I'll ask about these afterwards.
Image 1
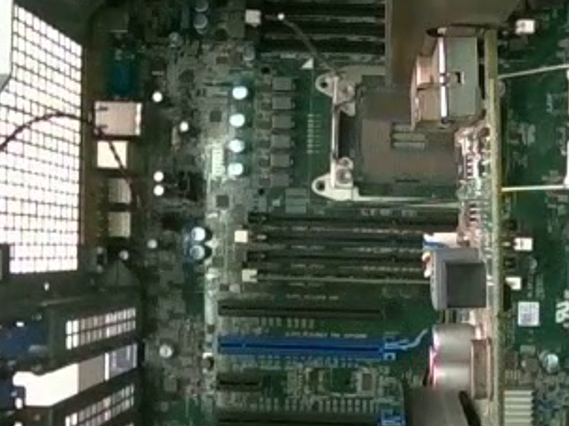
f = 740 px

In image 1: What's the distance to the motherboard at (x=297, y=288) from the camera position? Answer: roughly 40.6 cm
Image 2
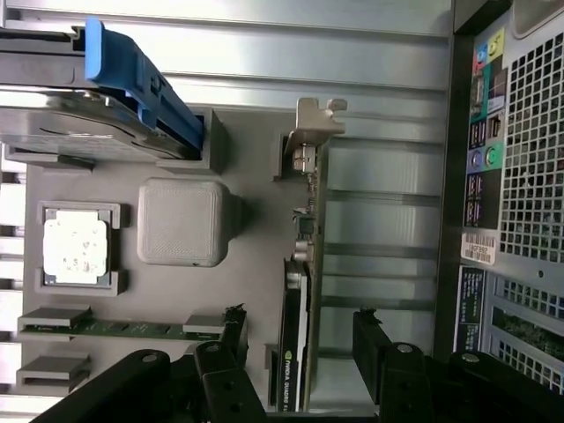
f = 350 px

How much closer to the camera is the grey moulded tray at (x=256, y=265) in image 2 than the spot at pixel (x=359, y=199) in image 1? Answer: 14.6 cm
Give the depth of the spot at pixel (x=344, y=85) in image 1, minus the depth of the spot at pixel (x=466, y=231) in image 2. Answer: 16.7 cm
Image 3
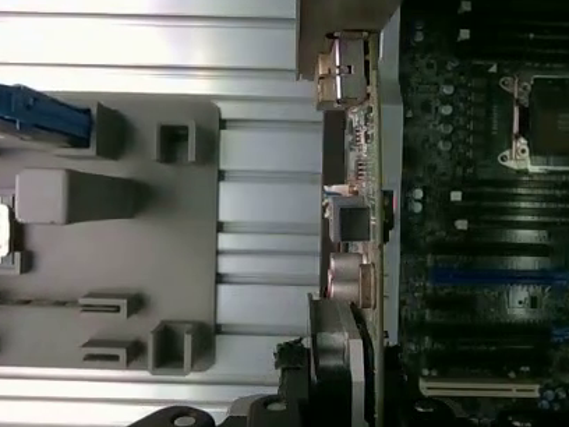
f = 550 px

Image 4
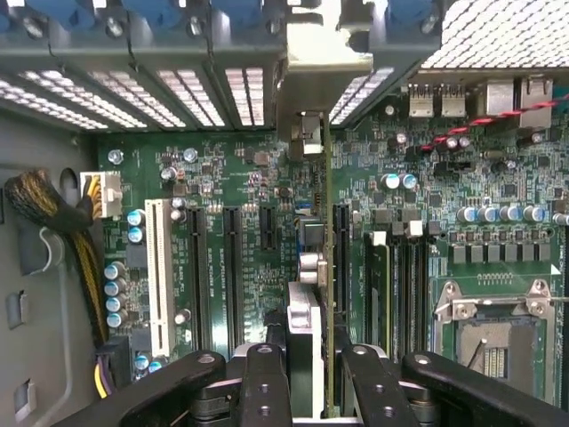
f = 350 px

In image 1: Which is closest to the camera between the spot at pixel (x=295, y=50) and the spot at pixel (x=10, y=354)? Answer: the spot at pixel (x=10, y=354)
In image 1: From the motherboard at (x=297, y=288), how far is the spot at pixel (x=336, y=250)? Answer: roughly 3.0 cm
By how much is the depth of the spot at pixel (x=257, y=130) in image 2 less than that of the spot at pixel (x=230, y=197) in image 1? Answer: 16.1 cm
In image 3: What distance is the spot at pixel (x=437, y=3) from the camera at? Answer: roughly 39.6 cm
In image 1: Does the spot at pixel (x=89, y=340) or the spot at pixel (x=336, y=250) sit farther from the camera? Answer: the spot at pixel (x=336, y=250)
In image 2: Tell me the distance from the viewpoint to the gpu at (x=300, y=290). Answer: roughly 17.9 cm
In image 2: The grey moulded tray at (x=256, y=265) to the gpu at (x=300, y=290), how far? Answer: roughly 8.2 cm
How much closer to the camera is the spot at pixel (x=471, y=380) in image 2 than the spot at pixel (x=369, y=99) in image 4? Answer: 5.2 cm
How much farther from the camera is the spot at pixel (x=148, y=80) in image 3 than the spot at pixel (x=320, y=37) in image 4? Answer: 33.9 cm
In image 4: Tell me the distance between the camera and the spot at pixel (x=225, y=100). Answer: roughly 13.9 cm
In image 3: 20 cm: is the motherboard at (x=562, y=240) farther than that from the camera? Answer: yes
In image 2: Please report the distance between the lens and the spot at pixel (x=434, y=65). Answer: roughly 25.7 cm
